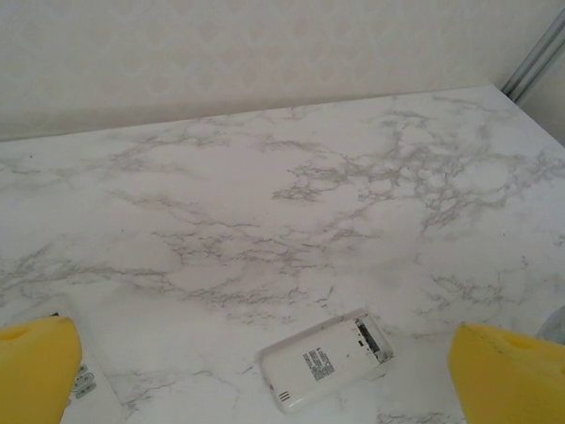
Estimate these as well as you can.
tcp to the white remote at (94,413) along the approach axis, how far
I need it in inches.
4.3 in

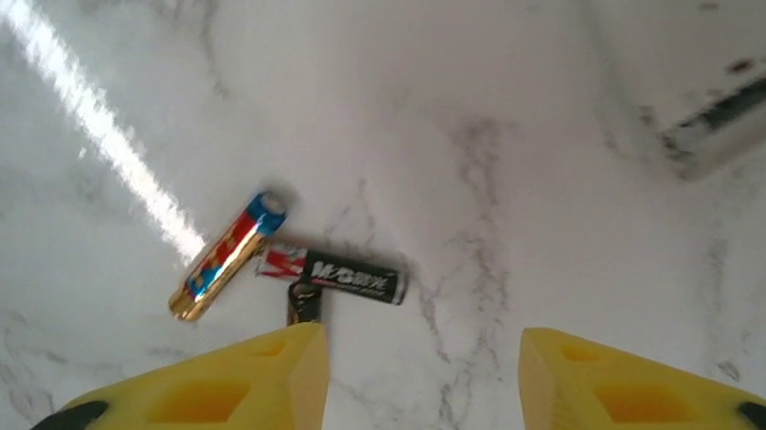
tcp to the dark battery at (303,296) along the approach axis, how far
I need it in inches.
1.8 in

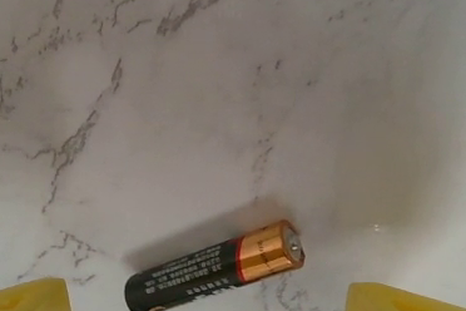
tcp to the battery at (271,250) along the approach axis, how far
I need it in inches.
0.3 in

